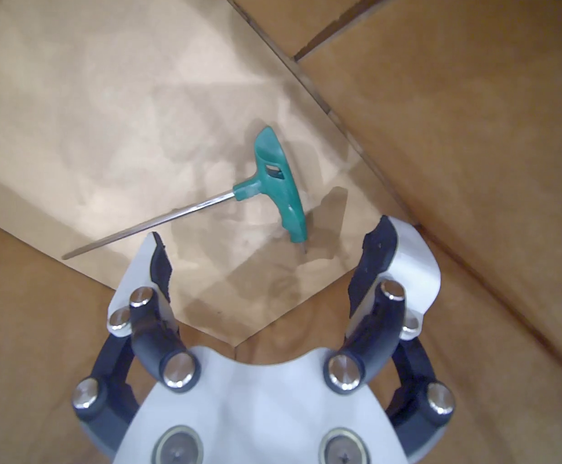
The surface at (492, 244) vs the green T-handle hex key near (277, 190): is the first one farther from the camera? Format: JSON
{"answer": false}
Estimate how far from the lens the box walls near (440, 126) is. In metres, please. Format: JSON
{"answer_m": 0.046}
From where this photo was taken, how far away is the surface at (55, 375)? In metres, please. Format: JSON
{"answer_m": 0.118}
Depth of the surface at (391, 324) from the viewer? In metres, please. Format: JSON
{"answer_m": 0.067}
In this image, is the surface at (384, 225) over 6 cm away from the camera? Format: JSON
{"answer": true}
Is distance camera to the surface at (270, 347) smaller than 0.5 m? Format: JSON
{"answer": true}
